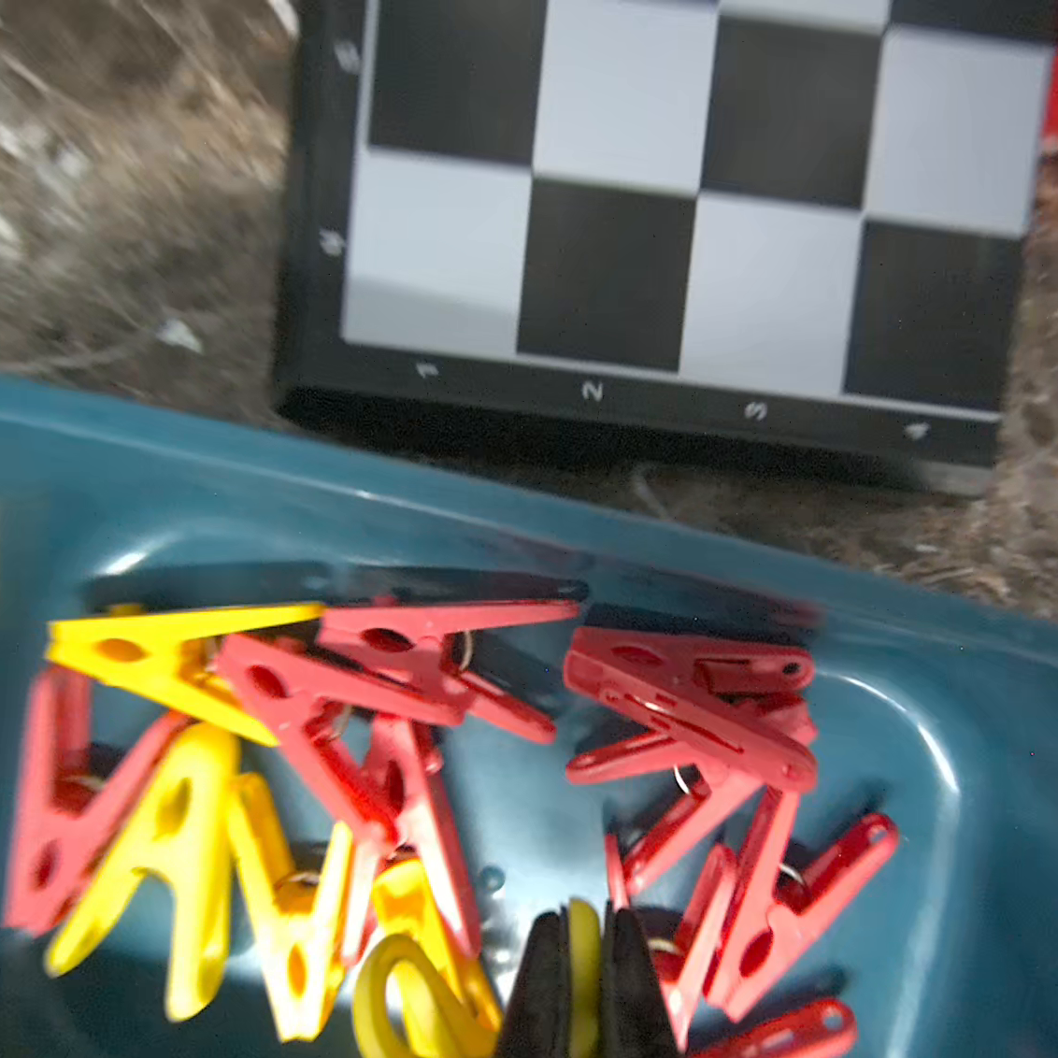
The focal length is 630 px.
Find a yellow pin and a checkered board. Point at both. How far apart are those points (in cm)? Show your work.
Yellow pin: pixel (173, 835), depth ≈ 13.9 cm
Checkered board: pixel (684, 216), depth ≈ 12.0 cm
Offset across the image ≈ 16.0 cm
Depth offset = 13.9 - 12.0 = 1.9 cm
Total distance = √(offset across the image² + depth offset²) = √(16.0² + 1.9²) = 16.1 cm
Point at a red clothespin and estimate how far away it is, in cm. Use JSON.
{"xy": [397, 640], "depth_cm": 14.3}
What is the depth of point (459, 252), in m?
0.119
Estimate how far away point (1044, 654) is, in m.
0.087
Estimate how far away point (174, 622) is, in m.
0.137
